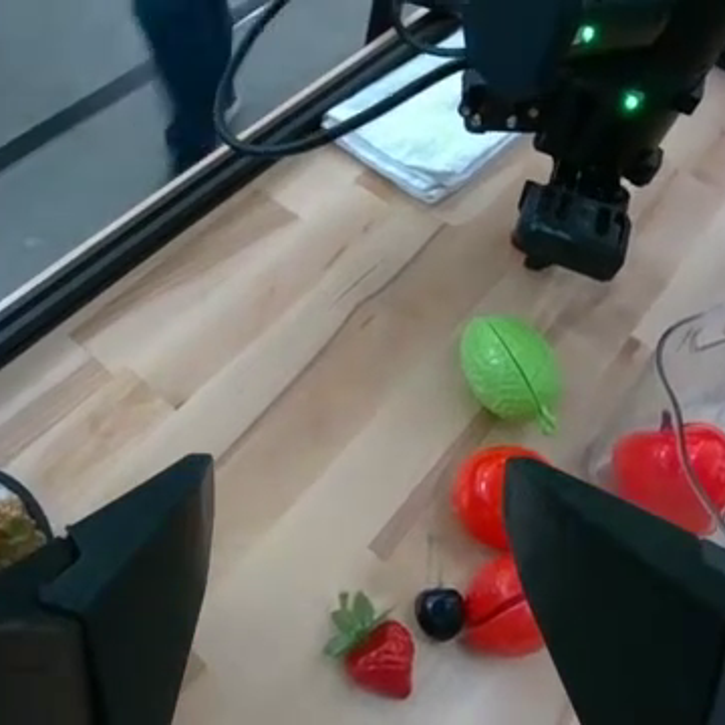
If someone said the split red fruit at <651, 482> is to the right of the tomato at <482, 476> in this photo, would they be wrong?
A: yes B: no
B
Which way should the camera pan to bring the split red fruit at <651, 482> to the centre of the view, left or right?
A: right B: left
A
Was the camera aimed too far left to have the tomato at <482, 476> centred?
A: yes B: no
A
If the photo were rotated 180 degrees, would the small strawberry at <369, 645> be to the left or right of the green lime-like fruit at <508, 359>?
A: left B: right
B
